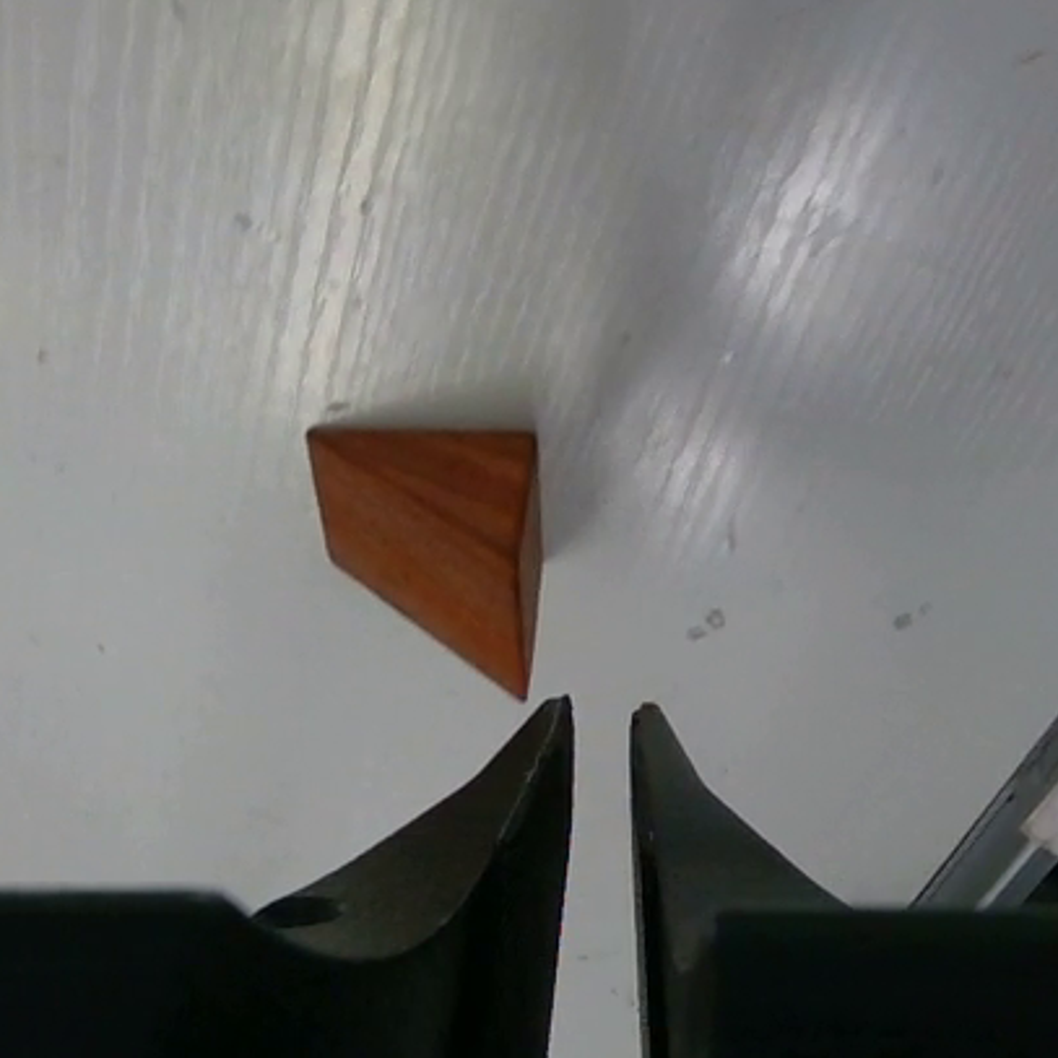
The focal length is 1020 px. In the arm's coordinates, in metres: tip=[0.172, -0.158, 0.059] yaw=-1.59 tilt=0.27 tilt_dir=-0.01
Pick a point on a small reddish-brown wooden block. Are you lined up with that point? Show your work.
Small reddish-brown wooden block: at (425, 510)
Going straight down, the gripper lands at: (611, 520)
Error right in the image ≈ -0.030 m
Error up in the image ≈ 0.014 m
Image right, in the arm's axes = (cos(yaw), sin(yaw)) = (cos(-1.59), sin(-1.59)) = (-0.019, -1.000)
Image up, in the arm's axes = (-sin(yaw), cos(yaw)) = (1.000, -0.019)
Move = error right × image right + error up × image up = -0.030 × (-0.019, -1.000) + 0.014 × (1.000, -0.019) = (0.015, 0.030) m
Target = tip + move = (0.172, -0.158) + (0.015, 0.030) = (0.187, -0.128) m
Length of the move = √(0.015² + 0.030²) = 0.034 m
Lined up (within 0.02 m)? 0.034 ≥ 0.02, so no
